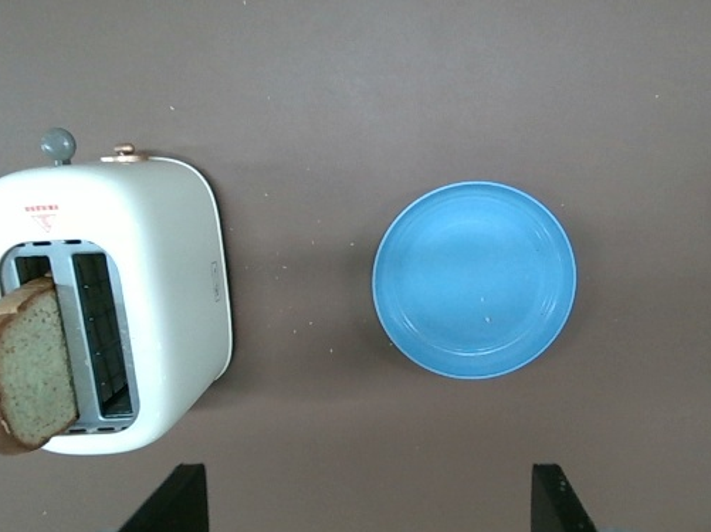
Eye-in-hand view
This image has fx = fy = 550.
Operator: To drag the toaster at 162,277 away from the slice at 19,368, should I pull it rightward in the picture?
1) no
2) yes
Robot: 2
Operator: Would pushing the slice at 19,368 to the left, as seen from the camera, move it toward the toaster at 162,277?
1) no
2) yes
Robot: 1
